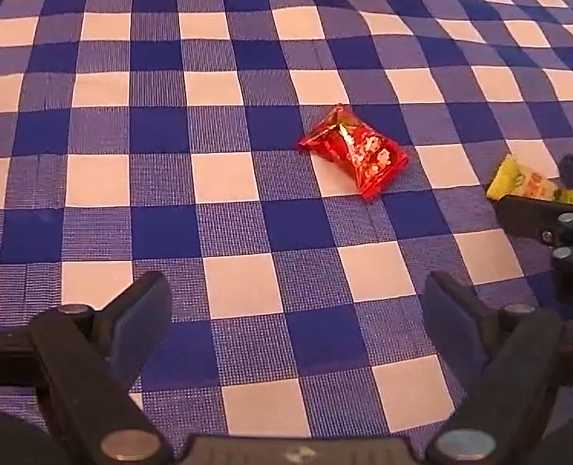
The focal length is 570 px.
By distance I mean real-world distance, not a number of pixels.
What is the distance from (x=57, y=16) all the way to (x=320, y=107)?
16.5 cm

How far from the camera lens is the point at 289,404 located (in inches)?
7.86

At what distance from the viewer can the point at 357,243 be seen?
24.4 centimetres

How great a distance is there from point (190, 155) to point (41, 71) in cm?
9.7

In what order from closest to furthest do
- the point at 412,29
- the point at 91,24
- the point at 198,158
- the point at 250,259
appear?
1. the point at 250,259
2. the point at 198,158
3. the point at 91,24
4. the point at 412,29

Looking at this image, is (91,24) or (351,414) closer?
(351,414)

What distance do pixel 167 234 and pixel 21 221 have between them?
6.2 centimetres

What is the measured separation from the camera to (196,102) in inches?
10.83

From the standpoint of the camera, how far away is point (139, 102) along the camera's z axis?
0.269m

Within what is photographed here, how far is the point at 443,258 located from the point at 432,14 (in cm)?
19.4

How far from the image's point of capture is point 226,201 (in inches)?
9.67

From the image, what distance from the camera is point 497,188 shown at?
0.885 ft

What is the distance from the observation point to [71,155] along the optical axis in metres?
0.245

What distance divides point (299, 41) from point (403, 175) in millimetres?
106

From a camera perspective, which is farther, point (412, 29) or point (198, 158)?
point (412, 29)

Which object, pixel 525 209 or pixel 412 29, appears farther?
pixel 412 29

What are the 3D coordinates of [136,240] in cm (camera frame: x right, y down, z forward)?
(-6.1, 0.4, 22.7)

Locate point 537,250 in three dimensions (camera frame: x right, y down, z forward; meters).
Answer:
(0.119, 0.012, 0.256)

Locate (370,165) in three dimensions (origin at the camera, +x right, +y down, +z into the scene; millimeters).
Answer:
(38, -30, 256)

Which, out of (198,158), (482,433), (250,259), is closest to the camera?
(482,433)

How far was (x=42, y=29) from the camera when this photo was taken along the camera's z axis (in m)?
0.290

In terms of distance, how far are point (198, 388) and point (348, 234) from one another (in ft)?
0.307

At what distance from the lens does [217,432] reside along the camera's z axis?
19.0 centimetres
